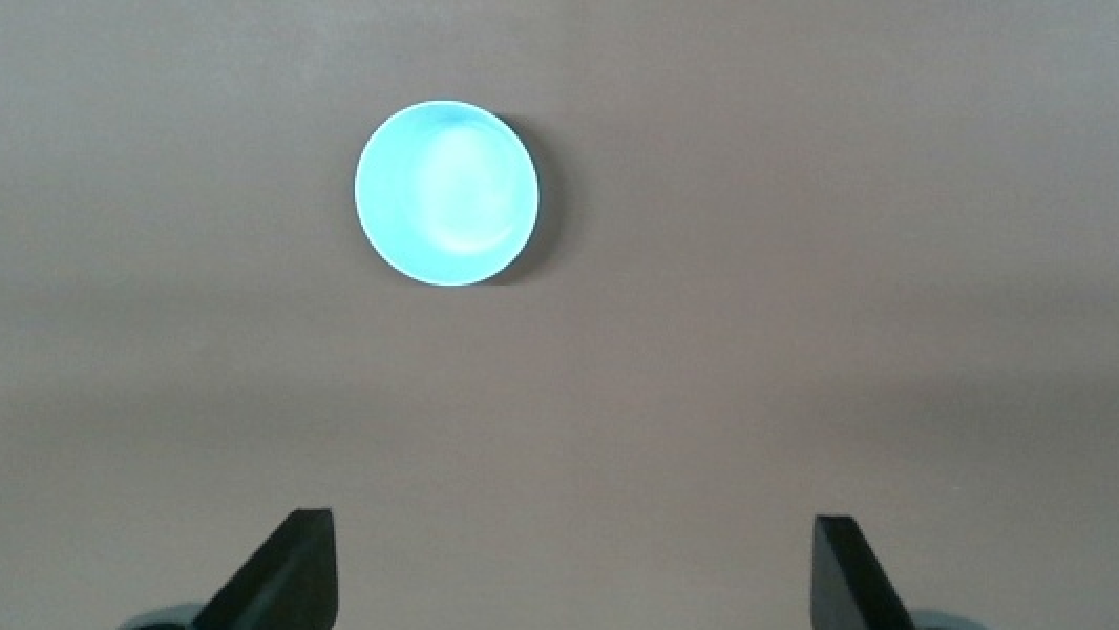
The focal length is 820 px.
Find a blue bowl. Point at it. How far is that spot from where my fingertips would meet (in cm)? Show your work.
Where the fingertips would meet: pixel (581, 534), depth ≈ 16.4 cm
Blue bowl: pixel (448, 194), depth ≈ 56.0 cm
Ahead = object depth - fingertip depth = 56.0 - 16.4 = 39.6 cm
Right of the fingertips ≈ -11.8 cm
Down from the fingertips ≈ -9.0 cm
Straight-line distance = √(ahead² + right² + down²) = √(39.6² + (-11.8)² + (-9.0)²) = 42.3 cm
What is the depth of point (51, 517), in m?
0.62
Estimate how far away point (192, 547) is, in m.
0.61
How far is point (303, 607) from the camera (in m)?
0.14
